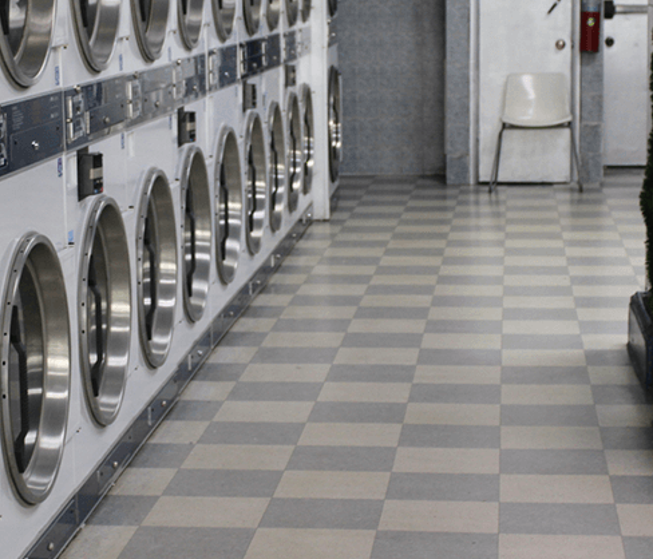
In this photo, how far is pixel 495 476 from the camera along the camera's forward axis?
4.37 metres

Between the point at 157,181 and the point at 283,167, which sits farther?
the point at 283,167

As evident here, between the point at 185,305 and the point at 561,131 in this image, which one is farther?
the point at 561,131

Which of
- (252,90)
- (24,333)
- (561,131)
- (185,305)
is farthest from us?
(561,131)

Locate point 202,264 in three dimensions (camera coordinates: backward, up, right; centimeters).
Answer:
(-576, 6, -51)

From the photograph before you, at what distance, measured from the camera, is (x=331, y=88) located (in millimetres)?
9576

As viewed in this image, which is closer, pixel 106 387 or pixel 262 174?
pixel 106 387

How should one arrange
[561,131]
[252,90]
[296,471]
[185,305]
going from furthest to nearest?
[561,131], [252,90], [185,305], [296,471]

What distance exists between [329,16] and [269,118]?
247 centimetres

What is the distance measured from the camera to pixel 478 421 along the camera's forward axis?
4.94 meters

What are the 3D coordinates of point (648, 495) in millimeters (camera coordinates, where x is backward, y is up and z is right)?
(-4165, -642, 956)

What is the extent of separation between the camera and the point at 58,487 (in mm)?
3727

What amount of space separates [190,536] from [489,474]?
102 centimetres

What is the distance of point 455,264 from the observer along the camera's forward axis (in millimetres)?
7764

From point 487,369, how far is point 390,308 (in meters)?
1.20

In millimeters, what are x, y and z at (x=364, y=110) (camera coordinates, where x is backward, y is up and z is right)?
(-11536, 1401, 315)

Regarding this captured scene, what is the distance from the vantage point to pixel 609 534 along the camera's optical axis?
12.7 feet

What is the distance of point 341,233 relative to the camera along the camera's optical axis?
8.86 m

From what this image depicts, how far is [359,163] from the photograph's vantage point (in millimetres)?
11615

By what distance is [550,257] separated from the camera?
311 inches

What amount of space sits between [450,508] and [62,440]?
116cm

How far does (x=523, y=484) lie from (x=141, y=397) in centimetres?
130

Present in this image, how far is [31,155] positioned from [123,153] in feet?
3.22
